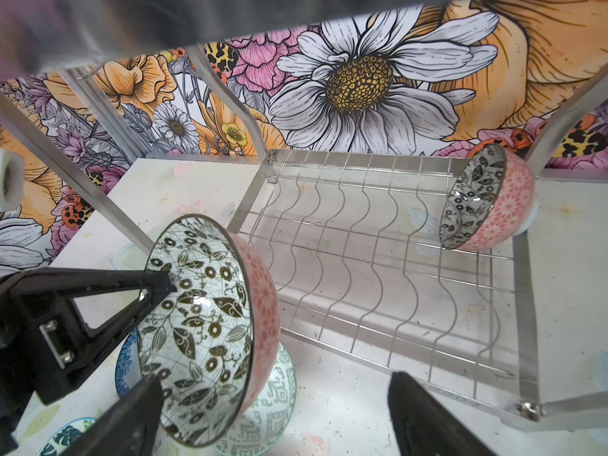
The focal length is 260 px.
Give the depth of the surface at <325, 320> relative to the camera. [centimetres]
34.9 cm

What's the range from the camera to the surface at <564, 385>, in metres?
0.281 m

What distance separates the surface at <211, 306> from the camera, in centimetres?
18.6 cm

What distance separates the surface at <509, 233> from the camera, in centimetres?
28.3 cm

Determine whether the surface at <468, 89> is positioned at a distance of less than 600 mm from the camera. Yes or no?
yes

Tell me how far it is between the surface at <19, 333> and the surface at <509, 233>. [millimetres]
391 mm

